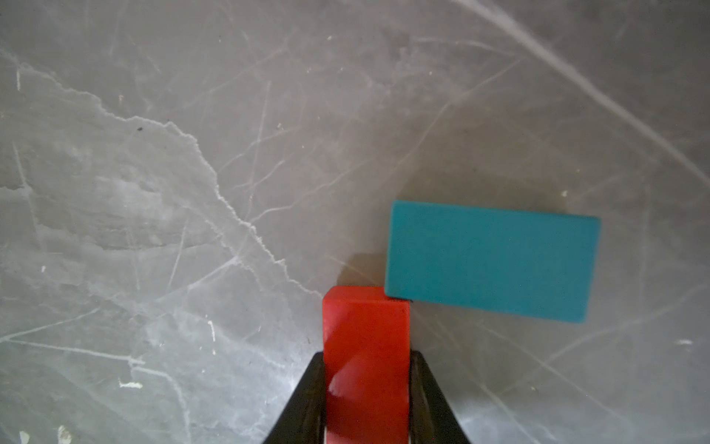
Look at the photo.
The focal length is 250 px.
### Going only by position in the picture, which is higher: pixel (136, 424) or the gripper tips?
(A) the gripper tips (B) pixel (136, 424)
(A) the gripper tips

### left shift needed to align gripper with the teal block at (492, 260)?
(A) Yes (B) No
(B) No

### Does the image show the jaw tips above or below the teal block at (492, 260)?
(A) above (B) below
(B) below

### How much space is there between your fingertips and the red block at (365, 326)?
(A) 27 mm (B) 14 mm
(A) 27 mm

